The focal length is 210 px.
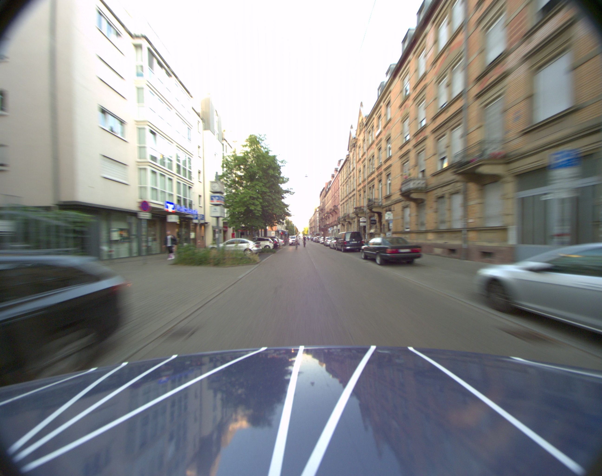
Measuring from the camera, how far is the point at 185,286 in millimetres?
7107

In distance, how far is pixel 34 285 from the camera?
7.29 ft

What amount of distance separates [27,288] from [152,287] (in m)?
5.32

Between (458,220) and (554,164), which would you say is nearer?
(554,164)

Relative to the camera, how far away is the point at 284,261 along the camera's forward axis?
14.1 m

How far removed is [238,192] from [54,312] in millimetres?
15181

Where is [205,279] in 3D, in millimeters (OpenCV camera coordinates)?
(-3854, 1543, 8432)

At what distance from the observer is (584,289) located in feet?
9.46

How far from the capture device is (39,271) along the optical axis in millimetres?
2351

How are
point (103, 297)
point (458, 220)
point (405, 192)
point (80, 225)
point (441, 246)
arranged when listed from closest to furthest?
point (103, 297) → point (80, 225) → point (458, 220) → point (441, 246) → point (405, 192)

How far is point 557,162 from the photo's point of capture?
16.6ft

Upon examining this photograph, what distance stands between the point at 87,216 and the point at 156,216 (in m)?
5.41

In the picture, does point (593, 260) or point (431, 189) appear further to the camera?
point (431, 189)

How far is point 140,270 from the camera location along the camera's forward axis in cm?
997

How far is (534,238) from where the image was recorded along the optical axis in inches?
317

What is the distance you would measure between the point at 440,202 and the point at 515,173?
5.00 metres

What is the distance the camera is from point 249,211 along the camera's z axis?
19.6 metres

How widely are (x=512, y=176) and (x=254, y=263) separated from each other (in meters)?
12.5

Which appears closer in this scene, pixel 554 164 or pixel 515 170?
pixel 554 164

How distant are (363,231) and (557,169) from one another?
80.4 ft

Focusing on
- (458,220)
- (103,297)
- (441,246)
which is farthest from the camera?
(441,246)

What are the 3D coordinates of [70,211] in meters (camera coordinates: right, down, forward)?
(-11.58, -1.43, 10.56)

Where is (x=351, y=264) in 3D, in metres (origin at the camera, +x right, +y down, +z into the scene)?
(2.81, 1.37, 12.11)
